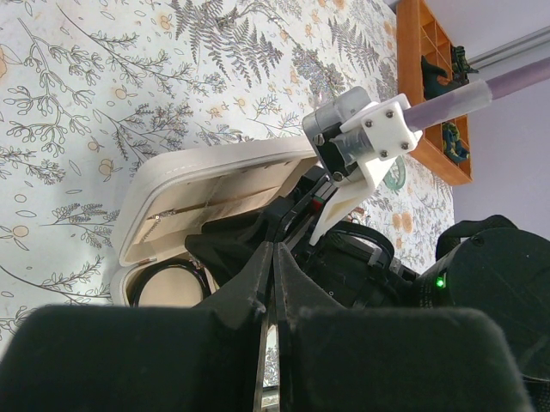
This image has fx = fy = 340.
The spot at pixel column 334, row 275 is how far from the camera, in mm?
Around 196 millimetres.
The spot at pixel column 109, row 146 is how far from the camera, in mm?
Around 272 millimetres.
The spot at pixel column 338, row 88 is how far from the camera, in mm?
Around 520 millimetres.
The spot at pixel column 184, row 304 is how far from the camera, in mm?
Around 292 millimetres.
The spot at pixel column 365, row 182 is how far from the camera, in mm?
Around 157 millimetres.
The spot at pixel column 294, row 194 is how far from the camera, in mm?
Around 205 millimetres.
